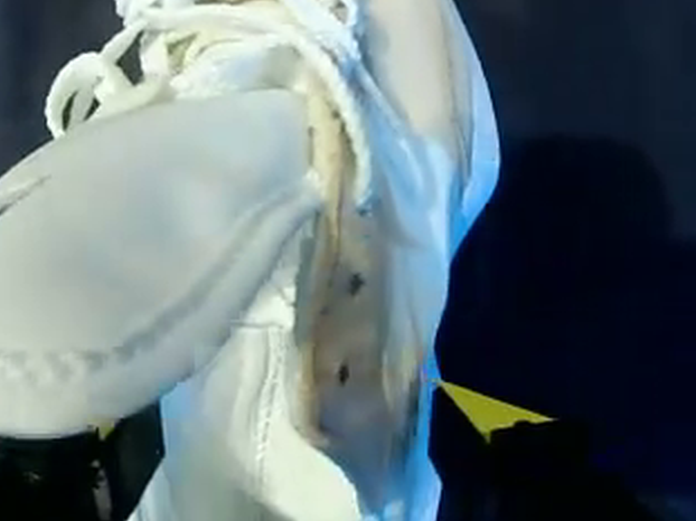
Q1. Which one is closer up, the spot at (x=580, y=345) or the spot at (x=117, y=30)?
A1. The spot at (x=580, y=345)

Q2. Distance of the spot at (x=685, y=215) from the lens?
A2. 14.3cm

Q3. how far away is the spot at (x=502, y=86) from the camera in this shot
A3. 16.1cm

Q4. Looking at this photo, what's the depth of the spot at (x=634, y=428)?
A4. 15.4cm

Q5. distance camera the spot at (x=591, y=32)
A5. 14.8cm

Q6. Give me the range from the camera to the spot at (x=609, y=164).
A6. 15.2cm

